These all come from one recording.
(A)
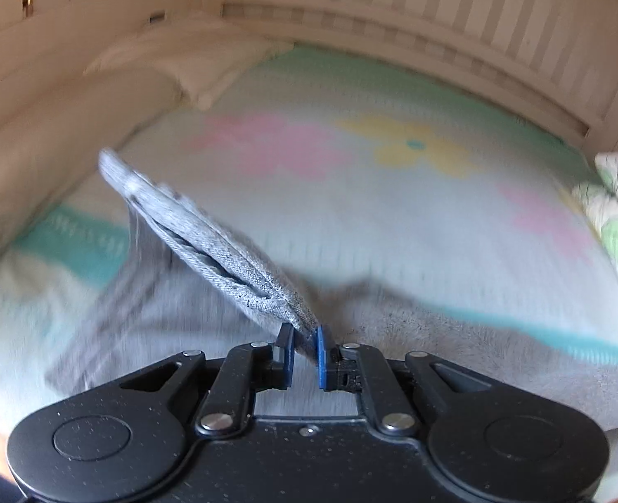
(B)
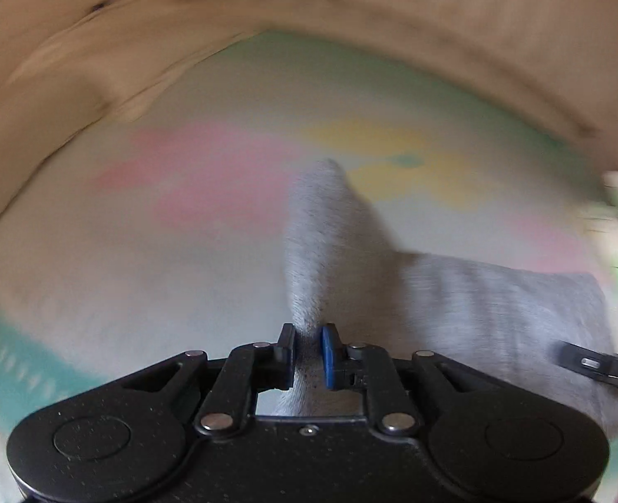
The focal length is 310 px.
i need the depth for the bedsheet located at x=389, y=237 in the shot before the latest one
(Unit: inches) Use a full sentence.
Looking through the camera, the bedsheet located at x=389, y=237 in the shot before the latest one is about 15.6 inches away.
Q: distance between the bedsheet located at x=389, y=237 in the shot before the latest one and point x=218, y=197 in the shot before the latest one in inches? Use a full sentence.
A string stretched from the bedsheet located at x=389, y=237 in the shot before the latest one to point x=218, y=197 in the shot before the latest one would measure 9.1 inches.
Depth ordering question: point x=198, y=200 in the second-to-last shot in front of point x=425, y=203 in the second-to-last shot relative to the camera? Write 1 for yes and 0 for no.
1
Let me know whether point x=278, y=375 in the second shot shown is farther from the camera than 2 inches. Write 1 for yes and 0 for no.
1
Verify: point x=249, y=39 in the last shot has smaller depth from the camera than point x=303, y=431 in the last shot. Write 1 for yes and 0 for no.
0
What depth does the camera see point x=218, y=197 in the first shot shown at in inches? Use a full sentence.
The camera is separated from point x=218, y=197 in the first shot shown by 15.6 inches.
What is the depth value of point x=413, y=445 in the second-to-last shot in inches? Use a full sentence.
Measured from the camera, point x=413, y=445 in the second-to-last shot is 2.0 inches away.
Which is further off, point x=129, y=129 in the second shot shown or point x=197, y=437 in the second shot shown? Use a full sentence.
Between point x=129, y=129 in the second shot shown and point x=197, y=437 in the second shot shown, the object deeper in the scene is point x=129, y=129 in the second shot shown.
